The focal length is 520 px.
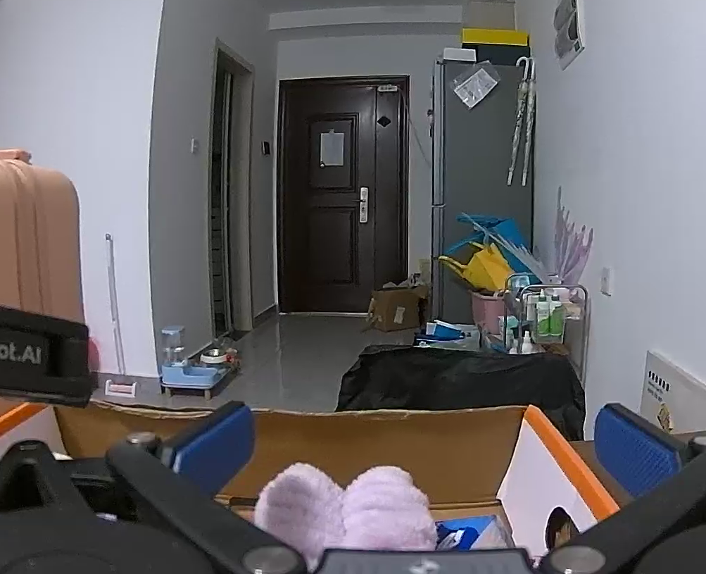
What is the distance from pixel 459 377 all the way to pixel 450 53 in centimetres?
224.1

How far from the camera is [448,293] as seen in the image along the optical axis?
111.82 inches

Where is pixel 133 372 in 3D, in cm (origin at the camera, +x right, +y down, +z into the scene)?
(-120.8, 46.1, 266.0)

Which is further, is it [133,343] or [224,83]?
[224,83]

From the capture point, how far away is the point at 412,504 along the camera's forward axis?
0.521ft

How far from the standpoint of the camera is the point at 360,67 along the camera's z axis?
14.344ft

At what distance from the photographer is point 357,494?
165mm

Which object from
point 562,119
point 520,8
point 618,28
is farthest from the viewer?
point 520,8

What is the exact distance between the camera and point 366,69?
436.8 cm

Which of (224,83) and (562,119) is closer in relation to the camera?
(562,119)

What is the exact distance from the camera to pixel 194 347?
10.271 feet

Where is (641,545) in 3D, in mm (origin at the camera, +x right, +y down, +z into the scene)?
(36, 34, 54)

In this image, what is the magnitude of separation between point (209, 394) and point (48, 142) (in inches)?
66.34

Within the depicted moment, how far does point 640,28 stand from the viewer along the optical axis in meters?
1.164

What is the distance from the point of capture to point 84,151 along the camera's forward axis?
251.6 centimetres

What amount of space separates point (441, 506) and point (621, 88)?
149.0cm

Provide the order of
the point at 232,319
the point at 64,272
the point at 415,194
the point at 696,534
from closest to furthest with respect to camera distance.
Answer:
the point at 696,534 → the point at 64,272 → the point at 232,319 → the point at 415,194

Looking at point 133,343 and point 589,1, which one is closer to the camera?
point 589,1

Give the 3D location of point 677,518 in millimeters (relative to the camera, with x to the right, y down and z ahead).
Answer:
(44, 33, 58)

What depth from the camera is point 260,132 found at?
4.220m

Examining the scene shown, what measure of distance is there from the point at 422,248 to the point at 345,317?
0.908 m

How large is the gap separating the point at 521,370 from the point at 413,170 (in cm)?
372.5

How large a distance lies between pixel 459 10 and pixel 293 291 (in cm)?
289.2
